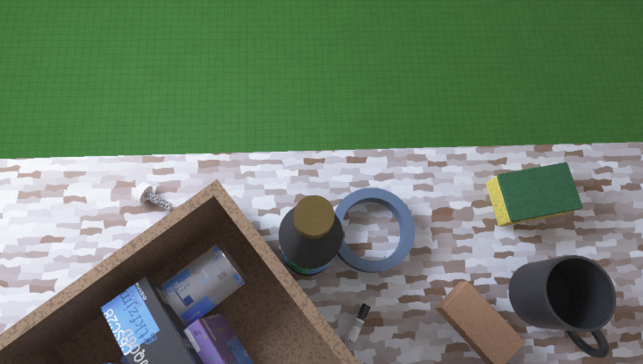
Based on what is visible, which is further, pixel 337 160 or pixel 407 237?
pixel 337 160

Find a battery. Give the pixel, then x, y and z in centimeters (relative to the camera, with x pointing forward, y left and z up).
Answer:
[358,322], at (52.4, -4.3, -16.2)

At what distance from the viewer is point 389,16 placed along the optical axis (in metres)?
1.41

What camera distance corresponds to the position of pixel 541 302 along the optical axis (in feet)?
1.57

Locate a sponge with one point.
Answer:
(533, 194)

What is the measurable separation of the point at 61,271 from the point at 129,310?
0.542ft

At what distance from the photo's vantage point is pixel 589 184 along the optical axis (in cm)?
59.4

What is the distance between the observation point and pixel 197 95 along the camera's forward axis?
1309 millimetres

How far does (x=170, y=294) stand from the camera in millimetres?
459

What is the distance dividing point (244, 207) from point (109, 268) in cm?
18.1

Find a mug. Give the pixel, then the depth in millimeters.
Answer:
(568, 296), 550 millimeters

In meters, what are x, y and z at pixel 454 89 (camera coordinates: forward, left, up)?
(1.355, -0.402, 0.280)

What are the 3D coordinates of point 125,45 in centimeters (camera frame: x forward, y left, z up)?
(134.0, 58.2, 40.7)

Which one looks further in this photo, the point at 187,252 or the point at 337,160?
the point at 337,160

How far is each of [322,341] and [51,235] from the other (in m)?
0.34

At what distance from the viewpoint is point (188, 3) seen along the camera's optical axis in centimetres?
138.9

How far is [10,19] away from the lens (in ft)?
4.41

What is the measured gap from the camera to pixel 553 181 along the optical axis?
55.0cm

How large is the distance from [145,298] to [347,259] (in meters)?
0.22
